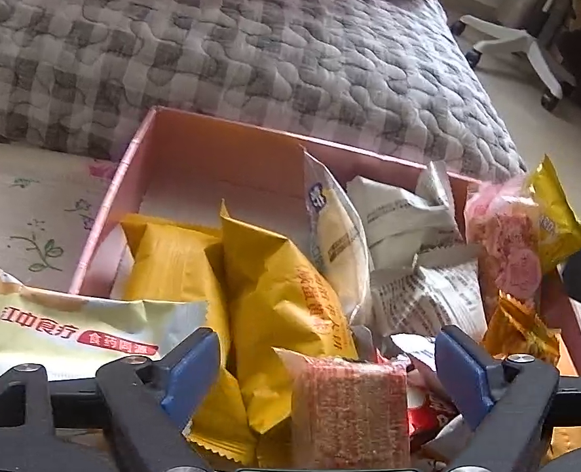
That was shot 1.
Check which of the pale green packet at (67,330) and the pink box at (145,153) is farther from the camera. The pink box lies farther out.
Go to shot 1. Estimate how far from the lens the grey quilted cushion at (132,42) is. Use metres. Roughly 0.276 meters.
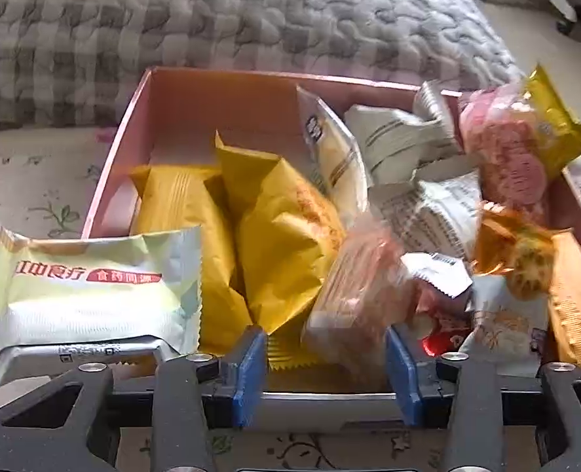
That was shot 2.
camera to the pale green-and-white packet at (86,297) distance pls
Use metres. Looks like 0.159 meters.
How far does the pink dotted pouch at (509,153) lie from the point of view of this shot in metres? 0.237 meters.
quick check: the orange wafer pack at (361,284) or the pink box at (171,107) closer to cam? Closer: the orange wafer pack
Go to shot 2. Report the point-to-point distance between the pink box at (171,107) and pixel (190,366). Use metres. Estimated: 0.222 meters.
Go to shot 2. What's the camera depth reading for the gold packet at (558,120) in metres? The camera is 0.234 meters from the gold packet at (558,120).
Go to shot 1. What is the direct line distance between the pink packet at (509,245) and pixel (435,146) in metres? It comes to 0.099 meters.
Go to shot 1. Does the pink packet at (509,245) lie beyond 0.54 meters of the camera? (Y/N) N.
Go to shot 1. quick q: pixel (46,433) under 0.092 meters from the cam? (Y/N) Y.
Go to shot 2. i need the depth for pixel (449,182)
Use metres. 0.236 meters or so.
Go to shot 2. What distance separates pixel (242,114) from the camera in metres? About 0.294 meters from the camera.
